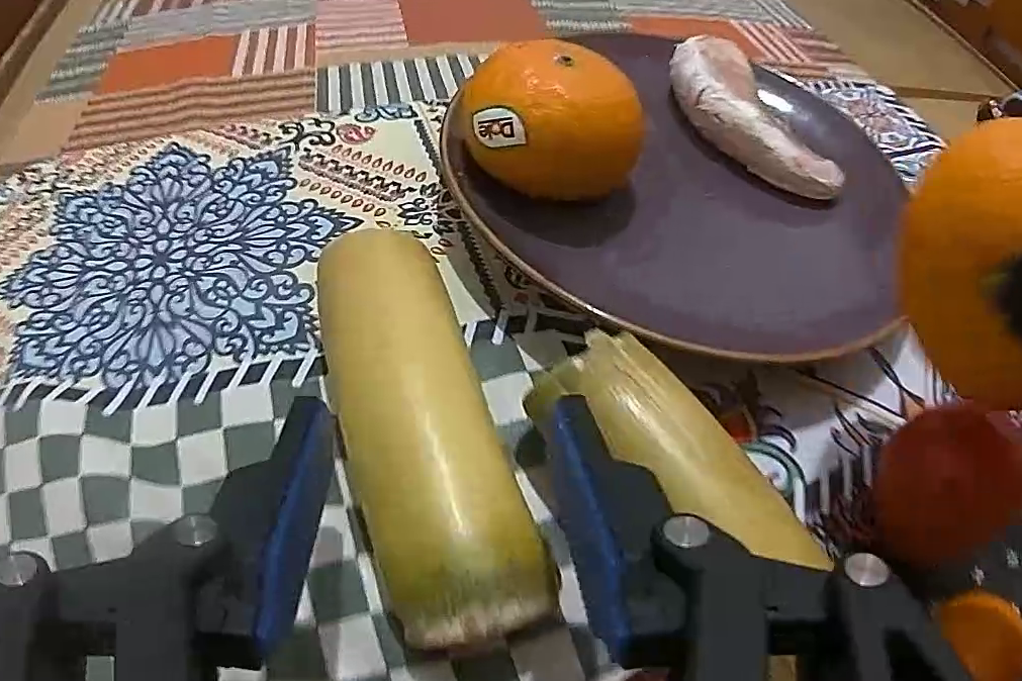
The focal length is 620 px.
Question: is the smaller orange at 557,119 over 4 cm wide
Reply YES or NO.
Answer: YES

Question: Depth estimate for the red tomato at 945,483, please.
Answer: 10.6 cm from the camera.

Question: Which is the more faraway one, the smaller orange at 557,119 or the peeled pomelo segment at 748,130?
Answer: The peeled pomelo segment is the more distant one.

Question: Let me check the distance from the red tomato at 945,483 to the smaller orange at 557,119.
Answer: They're about 15.2 cm apart.

